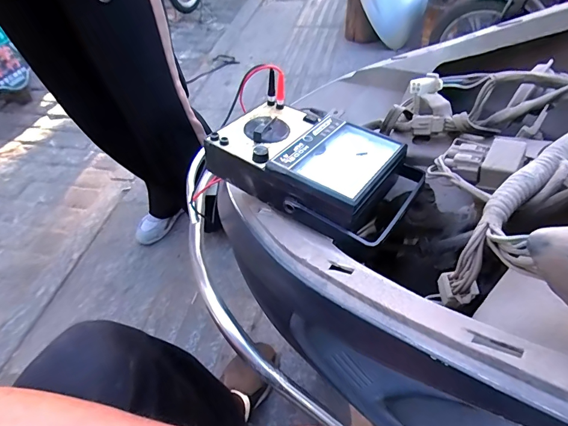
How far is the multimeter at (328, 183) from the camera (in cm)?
36.3
